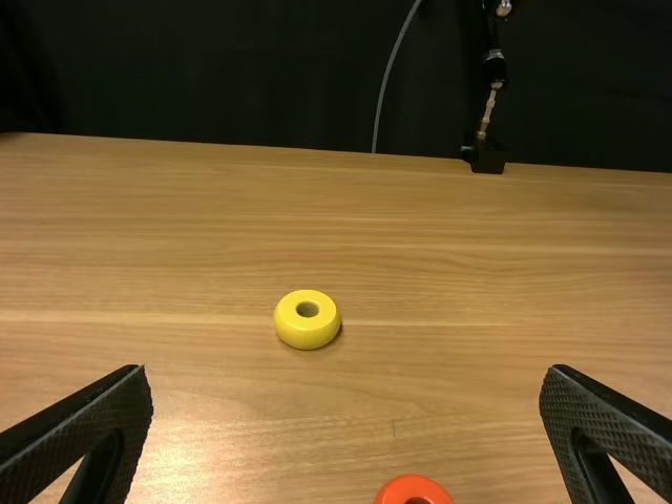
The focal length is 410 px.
Camera distance of the spot at column 652, row 371 in cm?
approximately 30.2 centimeters
What's the distance to the spot at column 628, row 360 from the camera position in cm?
approximately 30.9 centimeters
Please report the distance between the lens and the spot at column 520, row 27. I need it in cm.
approximately 62.4 centimeters
Who's closer to the camera, the spot at column 311, row 99 or the spot at column 486, row 330?
the spot at column 486, row 330
Please compare the spot at column 376, row 277 and the spot at column 485, row 219 and say which is nearer to the camera.
the spot at column 376, row 277
Next, the distance between the spot at column 652, row 371 and the spot at column 520, row 27. I need it in cm.
approximately 54.1 centimeters
